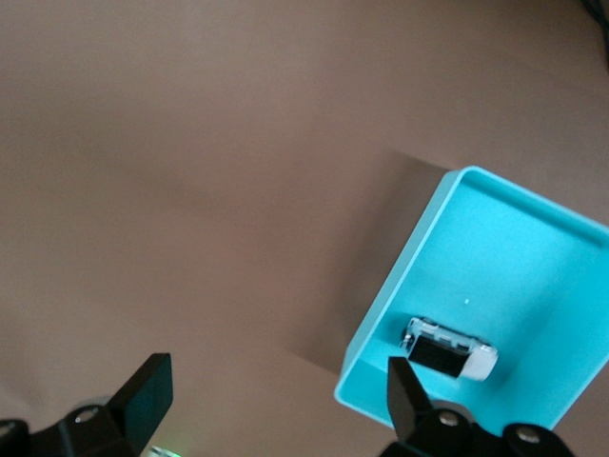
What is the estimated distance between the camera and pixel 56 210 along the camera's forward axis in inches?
22.45

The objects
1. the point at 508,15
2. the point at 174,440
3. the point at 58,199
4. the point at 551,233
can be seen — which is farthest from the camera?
the point at 174,440

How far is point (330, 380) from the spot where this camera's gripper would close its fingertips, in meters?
0.44

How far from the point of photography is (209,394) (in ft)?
1.99

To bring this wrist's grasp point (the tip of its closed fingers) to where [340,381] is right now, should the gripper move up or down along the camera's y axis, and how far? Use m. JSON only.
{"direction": "down", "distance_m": 0.126}

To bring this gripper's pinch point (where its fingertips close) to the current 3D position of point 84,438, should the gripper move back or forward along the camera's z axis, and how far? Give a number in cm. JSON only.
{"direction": "back", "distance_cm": 6.7}

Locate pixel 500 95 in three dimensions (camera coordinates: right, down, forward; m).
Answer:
(0.238, -0.165, 0.447)

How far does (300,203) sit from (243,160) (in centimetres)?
9.9

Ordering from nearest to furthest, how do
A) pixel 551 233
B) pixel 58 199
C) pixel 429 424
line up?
pixel 429 424 < pixel 551 233 < pixel 58 199

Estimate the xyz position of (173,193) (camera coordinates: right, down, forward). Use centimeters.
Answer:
(-19.4, -5.3, 53.6)

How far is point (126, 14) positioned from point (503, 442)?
23.63 inches

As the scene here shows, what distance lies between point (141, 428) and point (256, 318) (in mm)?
446

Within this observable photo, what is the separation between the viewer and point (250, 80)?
48.5 centimetres

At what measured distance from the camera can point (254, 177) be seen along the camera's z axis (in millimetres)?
514

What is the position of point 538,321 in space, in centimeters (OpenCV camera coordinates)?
(31.4, 12.4, 49.5)

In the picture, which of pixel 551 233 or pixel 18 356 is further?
pixel 18 356

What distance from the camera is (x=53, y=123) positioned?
538 mm

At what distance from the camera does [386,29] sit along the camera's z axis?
1.473 ft

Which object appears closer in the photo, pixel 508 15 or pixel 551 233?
pixel 508 15

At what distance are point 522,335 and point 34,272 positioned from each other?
75.8 cm

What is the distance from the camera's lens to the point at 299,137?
493mm

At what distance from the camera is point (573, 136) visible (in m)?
0.45

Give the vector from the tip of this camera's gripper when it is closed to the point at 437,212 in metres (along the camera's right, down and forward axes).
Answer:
(0.151, -0.078, 0.232)

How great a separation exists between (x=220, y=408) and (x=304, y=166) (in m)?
0.42

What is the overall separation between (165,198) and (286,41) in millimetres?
277

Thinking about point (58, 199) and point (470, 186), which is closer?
point (470, 186)

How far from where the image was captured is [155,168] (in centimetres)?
53.2
